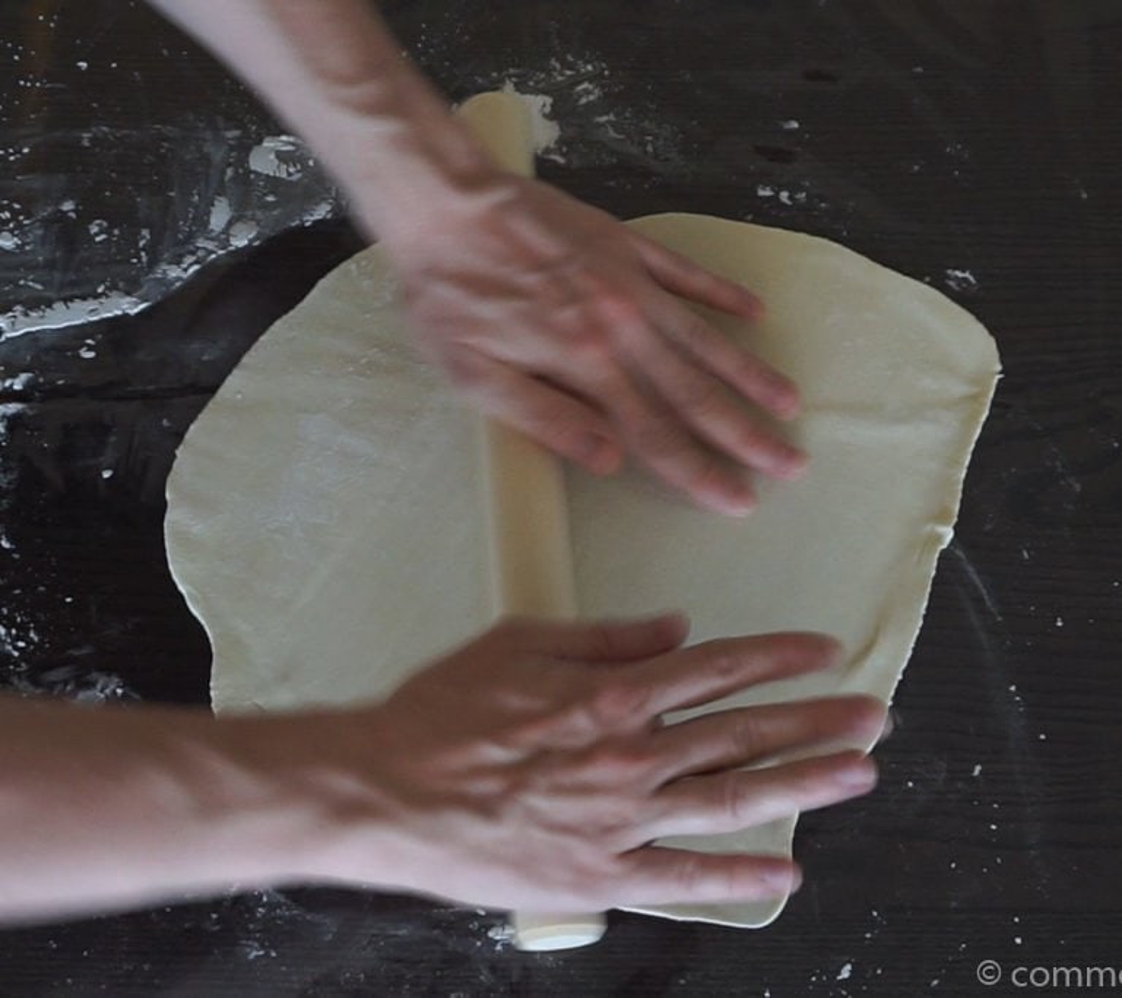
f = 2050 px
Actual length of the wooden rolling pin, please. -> 29.0 centimeters
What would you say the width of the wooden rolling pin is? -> 2.4 centimeters
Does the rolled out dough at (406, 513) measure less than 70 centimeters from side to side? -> Yes
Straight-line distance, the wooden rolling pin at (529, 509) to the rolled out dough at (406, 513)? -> 6.1 centimeters
